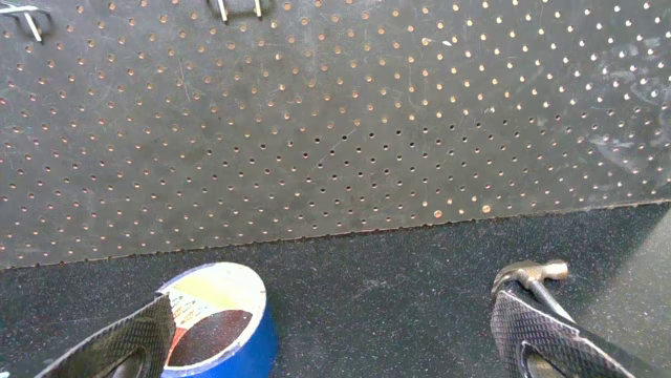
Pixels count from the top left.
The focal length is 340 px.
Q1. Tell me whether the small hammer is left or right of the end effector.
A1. Compared with the jaws, the small hammer is off to the right.

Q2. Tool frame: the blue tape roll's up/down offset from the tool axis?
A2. The TCP, moving up or down in the tool frame to center on the blue tape roll, needs to go 11.4 cm down.

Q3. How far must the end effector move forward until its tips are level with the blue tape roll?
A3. Looking down the gripper's axis, the fingertips are behind the blue tape roll by 6.0 cm.

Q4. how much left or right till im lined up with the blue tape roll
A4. For the fingers to line up with the blue tape roll, the hand should shift 5.5 cm left.

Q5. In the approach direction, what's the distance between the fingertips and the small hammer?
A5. The remaining forward travel before the fingers are even with the small hammer is 14.2 cm.

